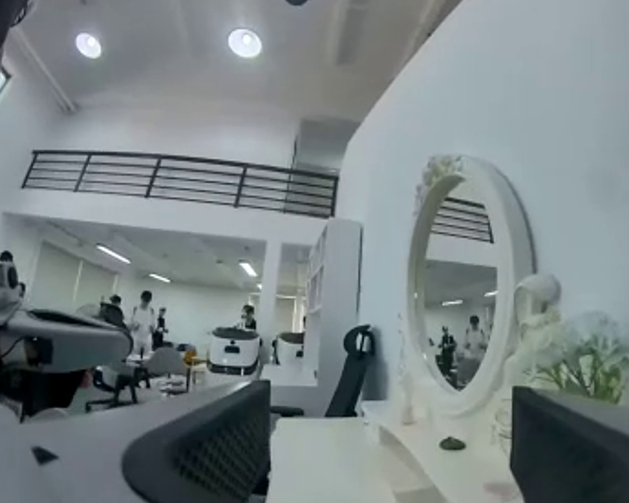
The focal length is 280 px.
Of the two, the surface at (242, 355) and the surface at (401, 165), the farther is the surface at (242, 355).
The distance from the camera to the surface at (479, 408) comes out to 43 cm.
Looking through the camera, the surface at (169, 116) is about 508 cm away.
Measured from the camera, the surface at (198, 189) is 428 cm away.
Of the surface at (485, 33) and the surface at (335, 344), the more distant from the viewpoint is the surface at (335, 344).
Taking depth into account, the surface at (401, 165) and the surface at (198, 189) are 377 cm apart.
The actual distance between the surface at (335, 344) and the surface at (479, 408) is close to 138 cm.
